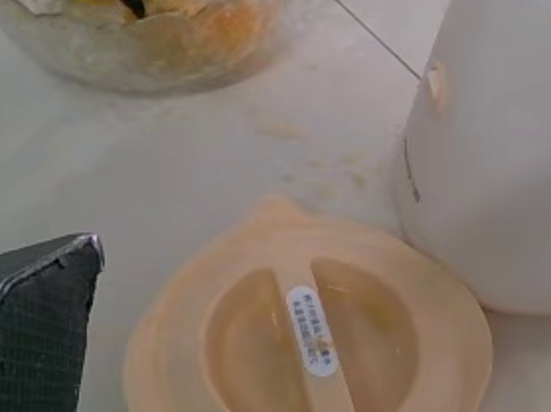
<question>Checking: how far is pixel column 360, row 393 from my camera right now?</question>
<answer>roughly 28.3 centimeters</answer>
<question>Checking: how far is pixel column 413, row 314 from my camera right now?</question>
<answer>roughly 29.4 centimeters</answer>
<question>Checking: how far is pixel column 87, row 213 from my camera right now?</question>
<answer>roughly 35.1 centimeters</answer>
